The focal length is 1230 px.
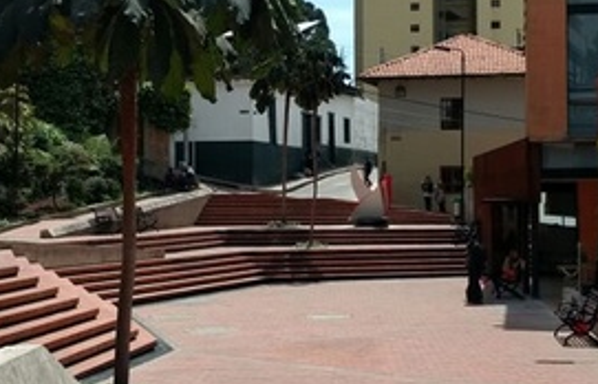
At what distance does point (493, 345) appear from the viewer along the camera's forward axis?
63.4ft

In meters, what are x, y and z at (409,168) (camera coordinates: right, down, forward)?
(4.96, -1.05, 55.48)

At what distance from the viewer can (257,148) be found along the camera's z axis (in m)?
61.5

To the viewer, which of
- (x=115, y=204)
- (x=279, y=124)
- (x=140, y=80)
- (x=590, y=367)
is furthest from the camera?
(x=279, y=124)

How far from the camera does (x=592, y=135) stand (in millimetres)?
28491

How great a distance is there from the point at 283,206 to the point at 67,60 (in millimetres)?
31394

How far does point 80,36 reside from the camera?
1039cm

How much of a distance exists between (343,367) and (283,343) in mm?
2961

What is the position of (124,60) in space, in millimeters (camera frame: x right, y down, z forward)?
(-1389, -1047, 9801)

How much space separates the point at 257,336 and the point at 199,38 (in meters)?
10.7

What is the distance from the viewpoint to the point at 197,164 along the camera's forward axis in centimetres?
6135

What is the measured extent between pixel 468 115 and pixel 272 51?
44875 mm

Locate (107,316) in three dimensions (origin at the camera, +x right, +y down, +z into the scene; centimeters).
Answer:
(-304, 196, 1974)

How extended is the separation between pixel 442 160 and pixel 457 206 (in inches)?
178

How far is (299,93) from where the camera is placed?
47.4m

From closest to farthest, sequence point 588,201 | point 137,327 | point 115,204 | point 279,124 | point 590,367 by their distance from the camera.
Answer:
point 590,367
point 137,327
point 588,201
point 115,204
point 279,124

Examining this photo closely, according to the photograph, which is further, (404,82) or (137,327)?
(404,82)

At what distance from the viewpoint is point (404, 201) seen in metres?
55.8

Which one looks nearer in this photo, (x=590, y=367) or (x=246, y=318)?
(x=590, y=367)

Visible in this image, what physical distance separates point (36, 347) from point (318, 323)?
609 inches

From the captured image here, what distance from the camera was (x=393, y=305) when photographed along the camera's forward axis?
26366 mm

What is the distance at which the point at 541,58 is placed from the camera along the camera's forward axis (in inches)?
1112

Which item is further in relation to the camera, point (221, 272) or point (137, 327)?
point (221, 272)
